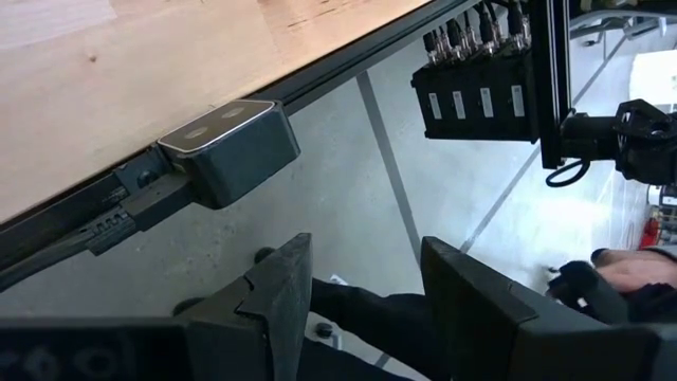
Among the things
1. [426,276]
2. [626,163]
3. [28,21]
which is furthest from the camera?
[626,163]

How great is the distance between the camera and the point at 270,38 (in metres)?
0.192

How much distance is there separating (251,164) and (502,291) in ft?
0.326

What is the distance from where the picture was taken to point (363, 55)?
0.242 metres

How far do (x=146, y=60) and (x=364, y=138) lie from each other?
51.85 inches

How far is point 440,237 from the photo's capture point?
6.418ft

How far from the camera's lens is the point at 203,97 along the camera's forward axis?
171 millimetres

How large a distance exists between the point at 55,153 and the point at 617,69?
5.331 metres

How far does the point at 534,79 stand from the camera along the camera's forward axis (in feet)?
1.431

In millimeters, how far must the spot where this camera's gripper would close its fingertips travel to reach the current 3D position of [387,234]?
1546

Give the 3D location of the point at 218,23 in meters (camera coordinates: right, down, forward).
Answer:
(-0.062, -0.086, 0.172)

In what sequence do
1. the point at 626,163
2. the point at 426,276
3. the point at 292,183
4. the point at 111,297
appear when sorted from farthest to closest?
the point at 292,183 > the point at 111,297 > the point at 626,163 > the point at 426,276

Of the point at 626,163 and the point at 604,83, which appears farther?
the point at 604,83

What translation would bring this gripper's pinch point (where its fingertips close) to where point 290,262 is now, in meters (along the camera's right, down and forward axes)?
(-0.022, -0.002, -0.027)

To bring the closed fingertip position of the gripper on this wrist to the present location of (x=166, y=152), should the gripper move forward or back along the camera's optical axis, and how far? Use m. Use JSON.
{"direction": "forward", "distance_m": 0.032}

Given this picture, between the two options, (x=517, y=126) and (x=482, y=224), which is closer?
(x=517, y=126)

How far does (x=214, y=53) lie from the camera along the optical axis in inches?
6.78

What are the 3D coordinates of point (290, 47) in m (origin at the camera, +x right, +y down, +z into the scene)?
(-0.030, -0.086, 0.201)

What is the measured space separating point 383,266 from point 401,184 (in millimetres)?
399

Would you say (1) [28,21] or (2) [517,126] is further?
(2) [517,126]

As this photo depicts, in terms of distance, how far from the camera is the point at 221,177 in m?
0.127

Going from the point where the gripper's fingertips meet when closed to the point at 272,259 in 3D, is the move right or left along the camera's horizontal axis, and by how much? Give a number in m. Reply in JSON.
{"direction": "left", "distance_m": 0.027}

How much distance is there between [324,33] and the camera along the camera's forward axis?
0.708ft

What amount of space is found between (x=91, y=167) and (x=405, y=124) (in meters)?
1.554

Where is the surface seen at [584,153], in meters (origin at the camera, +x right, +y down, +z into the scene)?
(0.326, -0.053, 0.454)

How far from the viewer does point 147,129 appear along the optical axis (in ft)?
0.513

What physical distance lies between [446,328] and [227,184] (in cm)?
9.0
